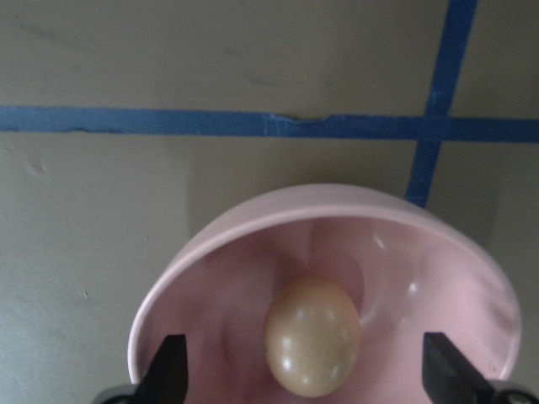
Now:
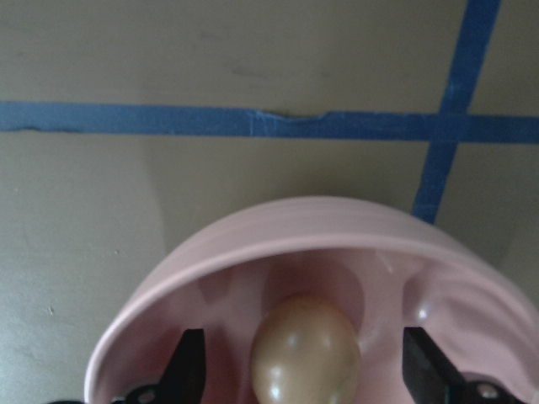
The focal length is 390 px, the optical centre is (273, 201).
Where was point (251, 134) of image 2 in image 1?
[265, 134]
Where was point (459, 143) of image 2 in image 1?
[442, 142]
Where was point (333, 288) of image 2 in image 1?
[336, 271]
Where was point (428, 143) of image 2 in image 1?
[416, 142]
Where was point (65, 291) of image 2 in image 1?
[99, 275]
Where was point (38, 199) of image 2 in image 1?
[81, 191]
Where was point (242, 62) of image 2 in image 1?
[259, 74]
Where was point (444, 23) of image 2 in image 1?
[426, 41]
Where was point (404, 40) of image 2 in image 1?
[393, 55]
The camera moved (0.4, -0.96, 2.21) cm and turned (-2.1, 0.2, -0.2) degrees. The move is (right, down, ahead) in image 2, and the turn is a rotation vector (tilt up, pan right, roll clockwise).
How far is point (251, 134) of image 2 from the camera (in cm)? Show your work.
Match in image 1: (265, 134)
Lens distortion: small
Corrected for the turn = (265, 134) rotated by (2.1, -0.2, 0.2) degrees = (264, 119)
Parallax in y = 119 - 134 = -15 px
Pixels from centre = 119 - 201 = -82 px
Depth = (focal length * move down - pixels from centre * move ahead) / parallax = (390 * (-0.96) - (-82) * 2.21) / (-15) = (-374.4 - (-181.22)) / (-15) = -193.18 / (-15) = 12.9 cm
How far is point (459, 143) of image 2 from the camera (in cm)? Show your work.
Match in image 1: (442, 142)
Lens distortion: small
Corrected for the turn = (442, 142) rotated by (2.1, -0.2, 0.2) degrees = (442, 128)
Parallax in x = 442 - 459 = -17 px
Pixels from centre = 442 - 273 = 169 px
Depth = (focal length * move right - pixels from centre * move ahead) / parallax = (390 * 0.4 - 169 * 2.21) / (-17) = (156 - 373.49) / (-17) = -217.49 / (-17) = 12.8 cm
